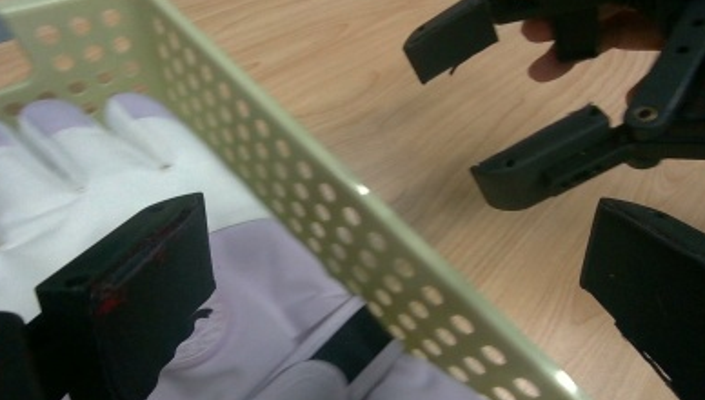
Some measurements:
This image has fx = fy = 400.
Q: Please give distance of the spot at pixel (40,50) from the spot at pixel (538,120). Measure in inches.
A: approximately 13.3 in
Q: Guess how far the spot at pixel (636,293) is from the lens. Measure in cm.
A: approximately 7.6 cm
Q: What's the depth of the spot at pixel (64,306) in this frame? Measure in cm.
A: approximately 5.5 cm
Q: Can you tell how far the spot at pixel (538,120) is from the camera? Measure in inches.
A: approximately 13.0 in
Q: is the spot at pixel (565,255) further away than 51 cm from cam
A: no
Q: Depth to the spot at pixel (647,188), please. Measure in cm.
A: approximately 30.6 cm
